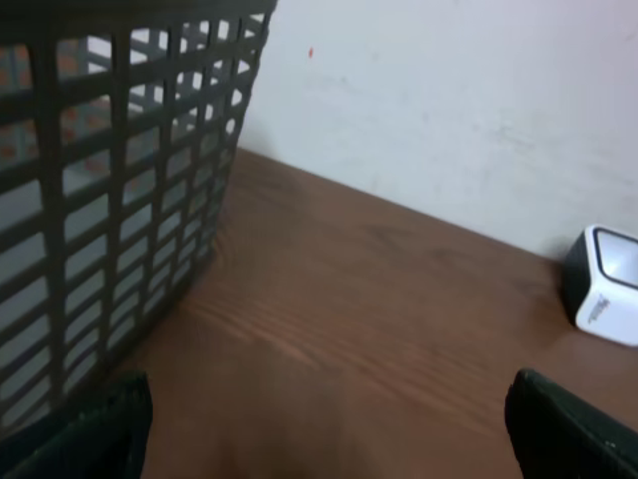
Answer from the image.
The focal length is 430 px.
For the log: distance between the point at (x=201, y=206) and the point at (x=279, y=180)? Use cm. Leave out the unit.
31.1
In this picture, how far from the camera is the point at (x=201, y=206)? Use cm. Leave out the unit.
31.5
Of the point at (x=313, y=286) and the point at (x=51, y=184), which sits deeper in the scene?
point at (x=313, y=286)
